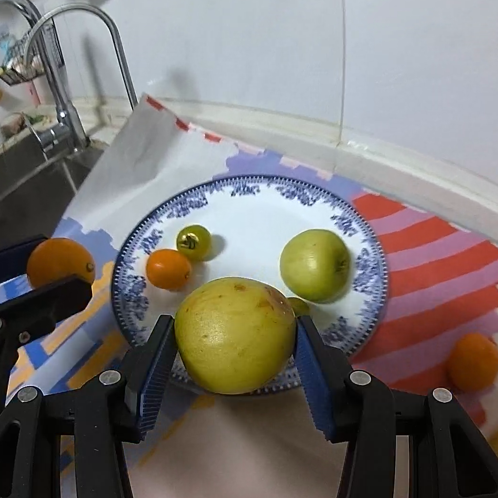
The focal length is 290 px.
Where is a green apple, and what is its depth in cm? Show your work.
Location: (314, 264)
Edges: (315, 228), (315, 303)
Size in the image = 303 - 228 = 75 px
Physical size ~ 4.9 cm
Distance = focal length * physical size / size in the image = 290 * 4.9 / 75 = 18.9 cm
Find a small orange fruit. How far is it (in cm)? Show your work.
Location: (169, 268)
Edges: (145, 263), (190, 275)
Size in the image = sqrt((190 - 145)**2 + (275 - 263)**2) = 47 px
Physical size ~ 3.5 cm
Distance = focal length * physical size / size in the image = 290 * 3.5 / 47 = 21.6 cm
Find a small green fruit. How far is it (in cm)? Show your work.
Location: (193, 241)
Edges: (180, 230), (209, 253)
Size in the image = sqrt((209 - 180)**2 + (253 - 230)**2) = 37 px
Physical size ~ 3.0 cm
Distance = focal length * physical size / size in the image = 290 * 3.0 / 37 = 23.5 cm
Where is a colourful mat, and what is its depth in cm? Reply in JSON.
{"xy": [444, 259], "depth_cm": 20.8}
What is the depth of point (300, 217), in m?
0.258
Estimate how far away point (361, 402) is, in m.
0.066
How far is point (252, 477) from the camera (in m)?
0.123
